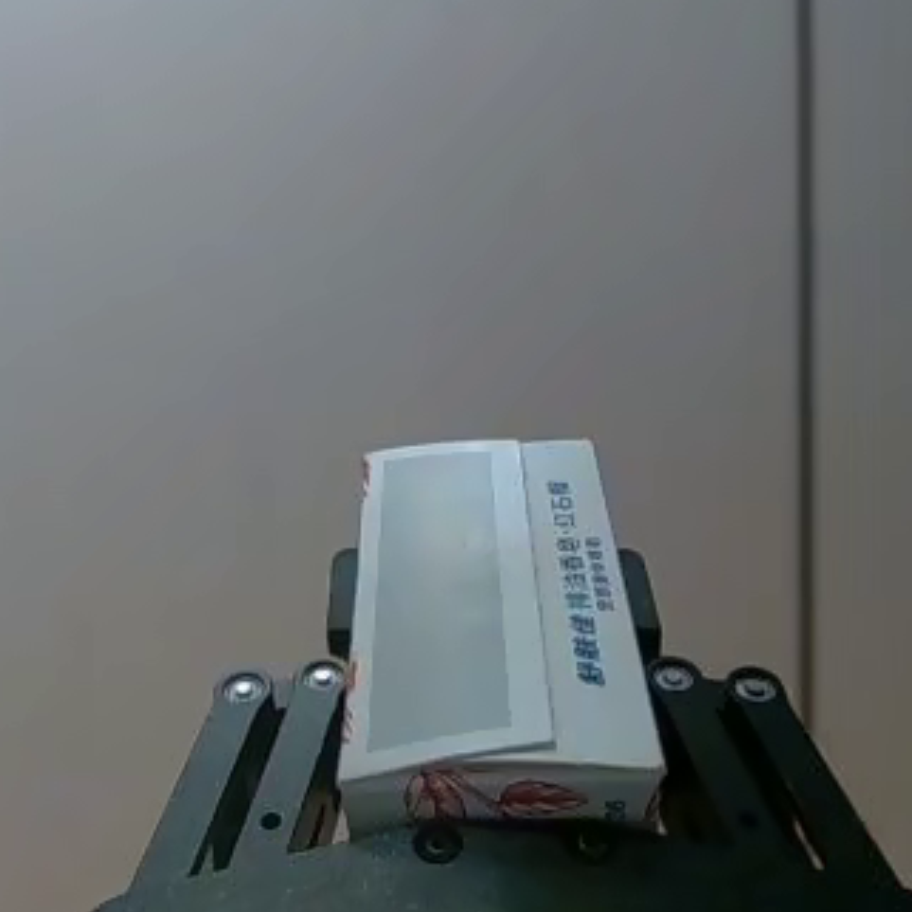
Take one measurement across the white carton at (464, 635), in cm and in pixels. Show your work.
True size ≈ 3.6 cm
Edge pixels: (353, 640), (632, 629)
Size in the image = √((632 - 353)² + (640 - 629)²) = 279 px
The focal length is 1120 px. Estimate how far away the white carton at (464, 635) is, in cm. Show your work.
Distance from the camera = focal length × true size / size in the image = 1120 × 3.6 / 279 = 14.5 cm
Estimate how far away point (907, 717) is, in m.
0.405
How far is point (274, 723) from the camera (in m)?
0.148
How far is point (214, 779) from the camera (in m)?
0.138
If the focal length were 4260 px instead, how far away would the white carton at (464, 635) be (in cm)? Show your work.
Distance from the camera = focal length × true size / size in the image = 4260 × 3.6 / 279 = 55.0 cm
